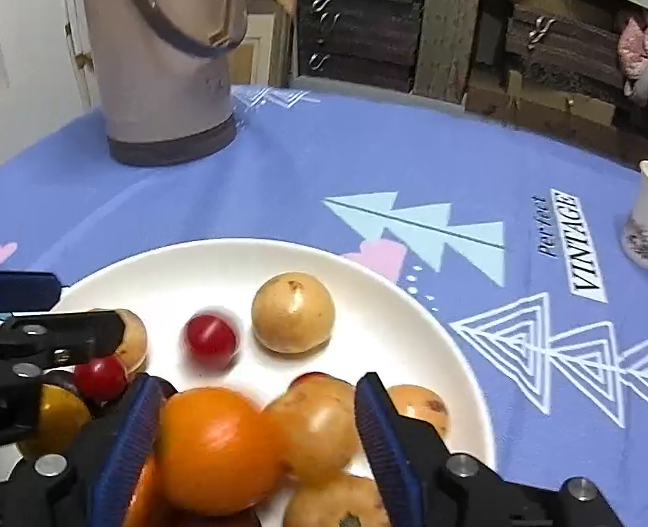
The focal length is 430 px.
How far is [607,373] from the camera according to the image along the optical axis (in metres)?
0.241

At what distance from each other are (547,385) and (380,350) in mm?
115

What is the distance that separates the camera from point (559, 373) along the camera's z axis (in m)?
0.243

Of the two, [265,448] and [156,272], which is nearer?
[265,448]

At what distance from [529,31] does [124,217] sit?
1.196m

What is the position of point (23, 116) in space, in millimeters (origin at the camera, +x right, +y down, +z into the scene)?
(-971, -507, 1099)

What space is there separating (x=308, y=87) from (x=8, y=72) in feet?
3.271

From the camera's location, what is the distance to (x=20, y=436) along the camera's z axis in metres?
0.077

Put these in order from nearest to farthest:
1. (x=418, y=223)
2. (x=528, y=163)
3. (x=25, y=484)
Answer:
(x=25, y=484), (x=418, y=223), (x=528, y=163)

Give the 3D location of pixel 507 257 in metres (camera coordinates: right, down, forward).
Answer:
(0.152, -0.006, 0.330)

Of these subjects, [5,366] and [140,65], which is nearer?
[5,366]

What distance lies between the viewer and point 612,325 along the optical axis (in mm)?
275

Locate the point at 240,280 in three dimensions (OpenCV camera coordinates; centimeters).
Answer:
(-5.2, 1.1, 26.2)

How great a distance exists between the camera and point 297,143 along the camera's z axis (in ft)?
1.512

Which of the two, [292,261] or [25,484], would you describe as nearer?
[25,484]

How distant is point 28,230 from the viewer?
333mm

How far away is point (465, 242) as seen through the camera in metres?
0.343

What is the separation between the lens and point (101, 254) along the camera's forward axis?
309mm

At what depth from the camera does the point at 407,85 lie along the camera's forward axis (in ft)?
4.139

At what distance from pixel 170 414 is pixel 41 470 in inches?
2.70

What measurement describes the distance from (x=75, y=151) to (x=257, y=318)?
39.6 cm

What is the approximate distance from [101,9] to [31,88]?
3.677 feet

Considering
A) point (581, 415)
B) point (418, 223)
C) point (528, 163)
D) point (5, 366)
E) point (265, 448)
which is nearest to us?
point (5, 366)
